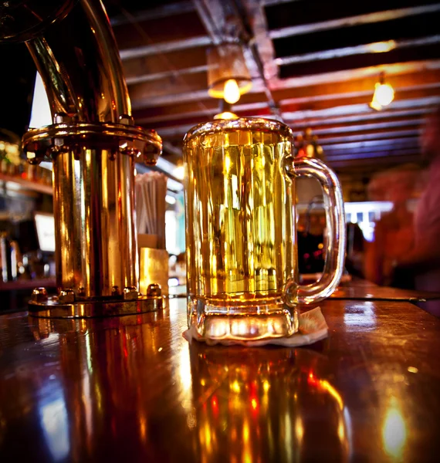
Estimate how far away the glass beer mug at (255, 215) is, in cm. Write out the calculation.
Edges: (263, 119), (263, 339)
Real span ≈ 27.1 cm
Span in pixels = 339 - 119 = 220 px
Focal length ≈ 430 px
Depth = focal length × real span / span in pixels = 430 × 27.1 / 220 = 53.0 cm
